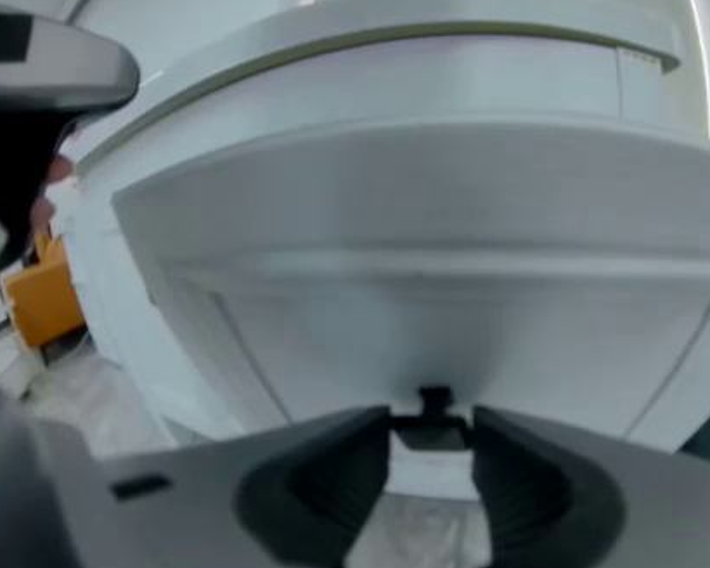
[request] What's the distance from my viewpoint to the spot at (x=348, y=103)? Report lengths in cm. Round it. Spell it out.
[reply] twenty-two centimetres
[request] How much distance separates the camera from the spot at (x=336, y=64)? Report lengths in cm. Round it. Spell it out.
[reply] twenty-one centimetres
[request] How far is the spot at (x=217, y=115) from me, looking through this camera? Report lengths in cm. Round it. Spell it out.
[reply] twenty-eight centimetres
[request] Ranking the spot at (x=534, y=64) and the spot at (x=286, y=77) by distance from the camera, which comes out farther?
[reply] the spot at (x=286, y=77)
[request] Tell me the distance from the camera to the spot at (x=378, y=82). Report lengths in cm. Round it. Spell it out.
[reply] twenty centimetres
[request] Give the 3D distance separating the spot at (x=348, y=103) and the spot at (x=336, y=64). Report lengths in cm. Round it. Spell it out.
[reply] four centimetres
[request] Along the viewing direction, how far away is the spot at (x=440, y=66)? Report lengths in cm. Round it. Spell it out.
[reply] eighteen centimetres
